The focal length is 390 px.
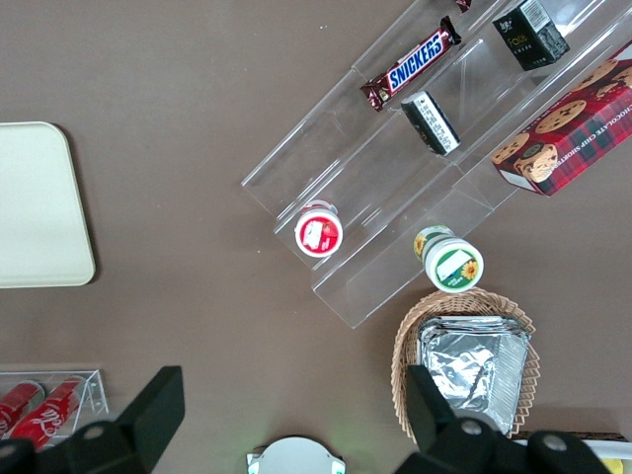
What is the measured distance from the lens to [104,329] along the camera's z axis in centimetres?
66.3

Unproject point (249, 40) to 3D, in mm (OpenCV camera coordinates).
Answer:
(-99, -262, 534)

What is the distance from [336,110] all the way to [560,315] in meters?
0.493

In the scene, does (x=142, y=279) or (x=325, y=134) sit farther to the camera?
(x=142, y=279)

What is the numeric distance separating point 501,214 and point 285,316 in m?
0.375

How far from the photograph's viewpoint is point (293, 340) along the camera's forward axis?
2.170ft

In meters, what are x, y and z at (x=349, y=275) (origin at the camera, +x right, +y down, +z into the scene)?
(0.039, 0.059, 0.562)

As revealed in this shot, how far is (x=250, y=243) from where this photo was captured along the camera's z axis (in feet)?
2.014

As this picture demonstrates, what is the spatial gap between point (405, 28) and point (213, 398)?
2.185 ft

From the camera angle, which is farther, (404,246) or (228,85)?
(228,85)

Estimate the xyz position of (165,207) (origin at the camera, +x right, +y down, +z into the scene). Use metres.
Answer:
(-0.240, -0.040, 0.600)

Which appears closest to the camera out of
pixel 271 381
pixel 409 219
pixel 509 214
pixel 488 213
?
pixel 488 213

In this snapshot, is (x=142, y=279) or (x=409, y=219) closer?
(x=409, y=219)

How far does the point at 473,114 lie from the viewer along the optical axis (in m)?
0.558

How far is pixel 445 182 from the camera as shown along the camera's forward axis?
20.74 inches

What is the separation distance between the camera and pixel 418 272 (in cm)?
50.8

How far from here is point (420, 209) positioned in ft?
1.849

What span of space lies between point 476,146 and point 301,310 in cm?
36.1

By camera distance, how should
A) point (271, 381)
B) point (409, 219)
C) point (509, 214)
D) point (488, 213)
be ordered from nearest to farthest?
1. point (488, 213)
2. point (409, 219)
3. point (509, 214)
4. point (271, 381)

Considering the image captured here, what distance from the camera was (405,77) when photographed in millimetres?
481

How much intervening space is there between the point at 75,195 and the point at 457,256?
548 millimetres

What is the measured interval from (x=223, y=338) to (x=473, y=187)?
1.511 feet

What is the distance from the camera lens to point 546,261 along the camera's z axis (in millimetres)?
619
